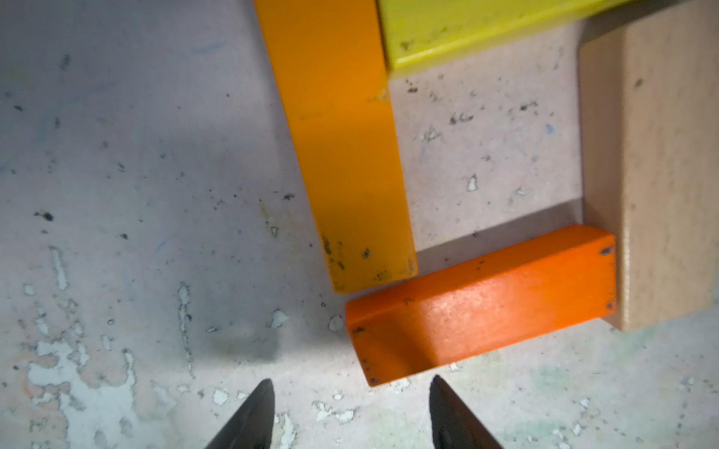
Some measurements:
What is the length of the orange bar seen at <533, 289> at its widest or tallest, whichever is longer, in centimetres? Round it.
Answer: Looks like 9 cm.
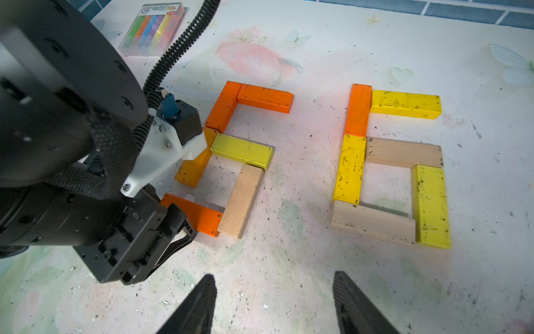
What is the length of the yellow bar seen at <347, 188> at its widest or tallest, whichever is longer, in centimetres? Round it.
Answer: Looks like 9 cm.
